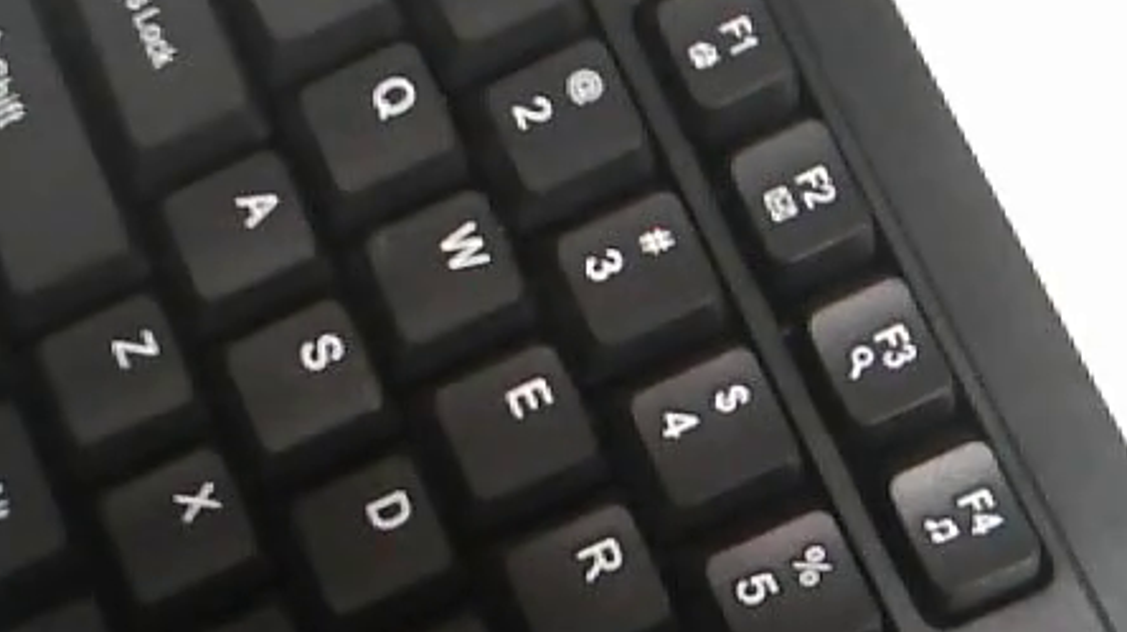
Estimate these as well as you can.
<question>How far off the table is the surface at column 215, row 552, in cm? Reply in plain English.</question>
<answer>Its height is 1.9 centimeters.</answer>
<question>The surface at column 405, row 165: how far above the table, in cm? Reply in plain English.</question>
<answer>It's 2.1 centimeters up.</answer>
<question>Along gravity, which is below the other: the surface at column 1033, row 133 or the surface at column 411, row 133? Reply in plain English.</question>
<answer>It's the surface at column 1033, row 133.</answer>
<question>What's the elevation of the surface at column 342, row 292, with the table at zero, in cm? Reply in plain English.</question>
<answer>Its height is 1.8 centimeters.</answer>
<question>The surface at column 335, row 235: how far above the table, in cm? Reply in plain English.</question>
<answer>Its height is 1.8 centimeters.</answer>
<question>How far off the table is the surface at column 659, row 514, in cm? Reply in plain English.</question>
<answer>Its height is 2.0 centimeters.</answer>
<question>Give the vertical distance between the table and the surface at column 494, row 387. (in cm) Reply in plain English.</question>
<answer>Its height is 2.1 centimeters.</answer>
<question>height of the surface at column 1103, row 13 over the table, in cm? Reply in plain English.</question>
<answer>Its height is 0.0 centimeters.</answer>
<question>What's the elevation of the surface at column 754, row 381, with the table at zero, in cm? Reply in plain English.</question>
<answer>Its height is 2.2 centimeters.</answer>
